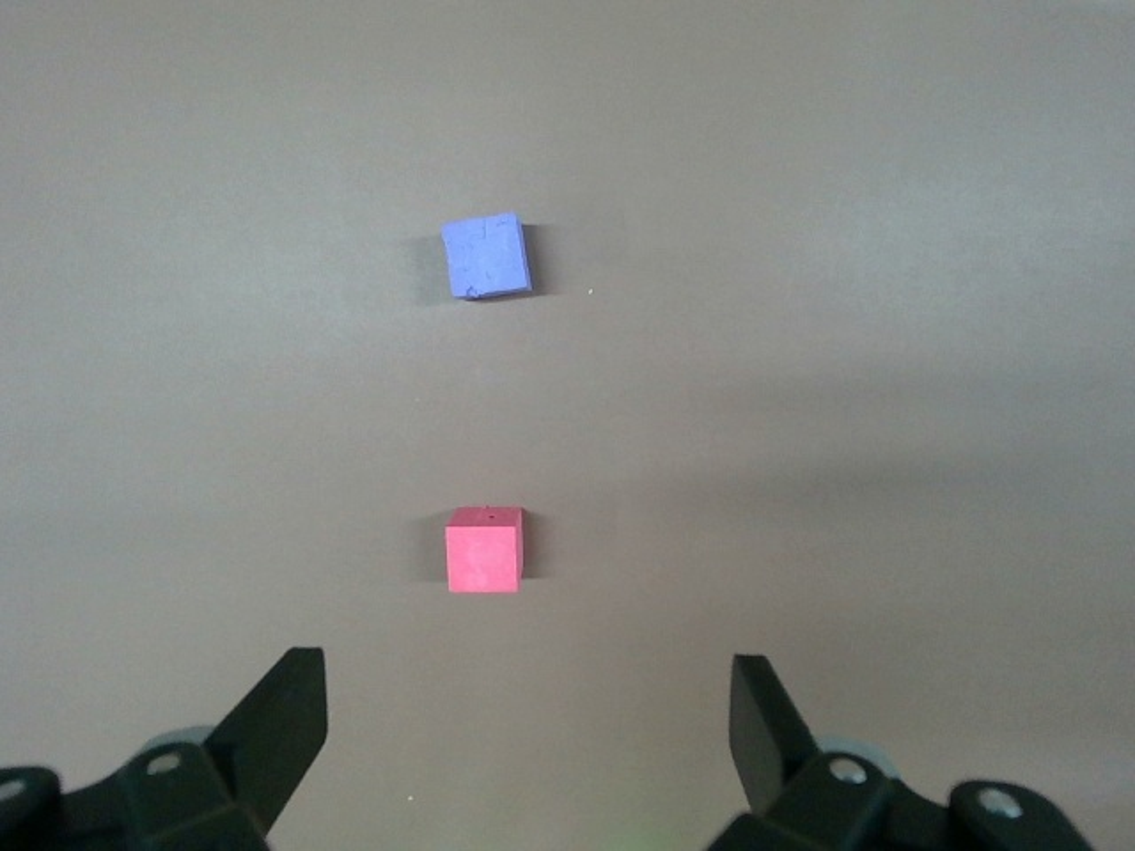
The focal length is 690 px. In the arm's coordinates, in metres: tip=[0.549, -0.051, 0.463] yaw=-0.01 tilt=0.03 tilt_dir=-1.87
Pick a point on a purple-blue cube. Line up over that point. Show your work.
Purple-blue cube: pixel (483, 247)
Going straight down, the gripper lands at: (567, 440)
Error right in the picture ≈ -0.062 m
Error up in the picture ≈ 0.163 m
Picture right, in the arm's axes = (cos(yaw), sin(yaw)) = (cos(-0.01), sin(-0.01)) = (1.000, -0.010)
Picture up, in the arm's axes = (-sin(yaw), cos(yaw)) = (0.010, 1.000)
Move = error right * picture right + error up * picture up = -0.062 * (1.000, -0.010) + 0.163 * (0.010, 1.000) = (-0.060, 0.164) m
Goal = tip + move = (0.549, -0.051) + (-0.060, 0.164) = (0.489, 0.113) m
Distance to move = sqrt((-0.060)^2 + 0.164^2) = 0.175 m
Lined up before moving (within 0.02 m)? 0.175 >= 0.02, so no
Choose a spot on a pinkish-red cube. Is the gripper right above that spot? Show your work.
Pinkish-red cube: pixel (483, 536)
Going straight down, the gripper lands at: (567, 440)
Error right in the picture ≈ -0.073 m
Error up in the picture ≈ -0.077 m
Picture right, in the arm's axes = (cos(yaw), sin(yaw)) = (cos(-0.01), sin(-0.01)) = (1.000, -0.010)
Picture up, in the arm's axes = (-sin(yaw), cos(yaw)) = (0.010, 1.000)
Move = error right * picture right + error up * picture up = -0.073 * (1.000, -0.010) + (-0.077) * (0.010, 1.000) = (-0.074, -0.076) m
Goal = tip + move = (0.549, -0.051) + (-0.074, -0.076) = (0.475, -0.127) m
Distance to move = sqrt((-0.074)^2 + (-0.076)^2) = 0.106 m
Lined up (within 0.02 m)? 0.106 >= 0.02, so no
